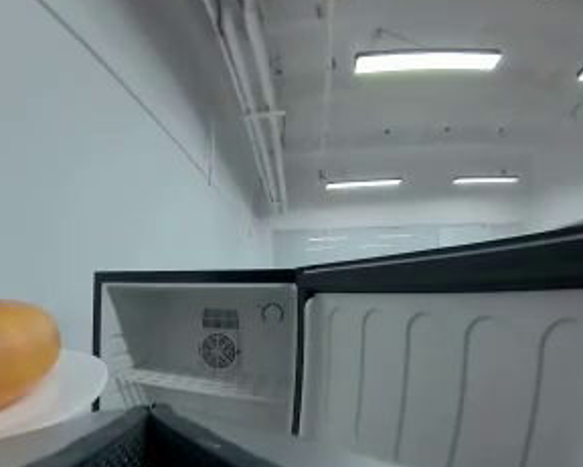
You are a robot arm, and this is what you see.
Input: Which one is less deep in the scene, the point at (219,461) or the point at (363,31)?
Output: That's the point at (219,461).
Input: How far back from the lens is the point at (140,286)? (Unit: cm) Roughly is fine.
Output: The point at (140,286) sits about 48 centimetres away.
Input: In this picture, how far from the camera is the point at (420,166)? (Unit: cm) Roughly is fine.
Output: Close to 492 centimetres.
